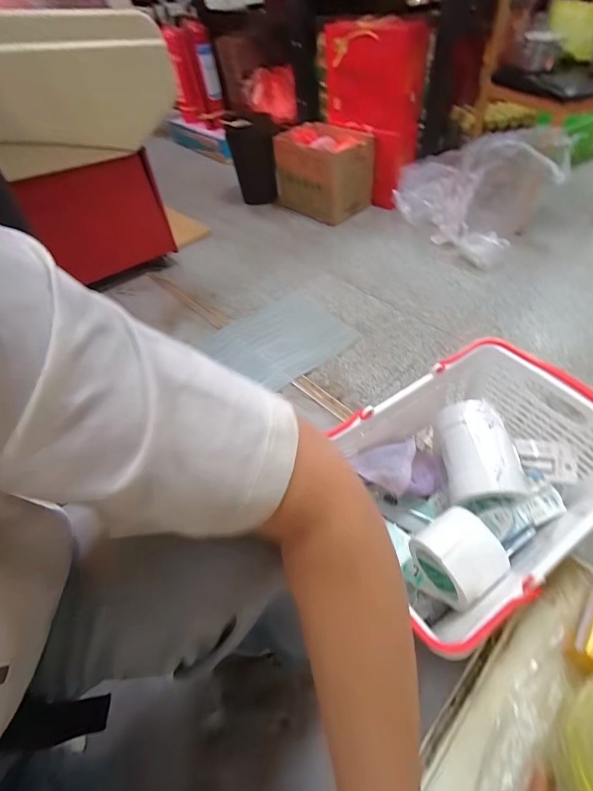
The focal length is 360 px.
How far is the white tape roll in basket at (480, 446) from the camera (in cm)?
62.0
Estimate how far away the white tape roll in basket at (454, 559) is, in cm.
53.3
